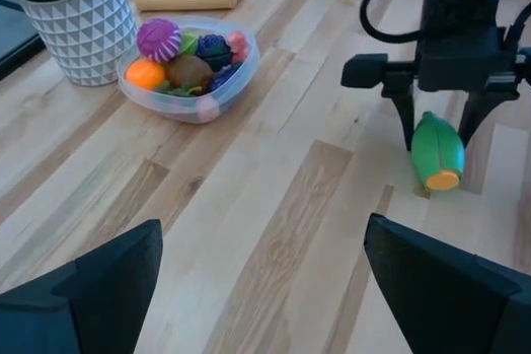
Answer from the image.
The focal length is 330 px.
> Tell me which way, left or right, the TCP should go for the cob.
right
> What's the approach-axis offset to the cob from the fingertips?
21.4 centimeters
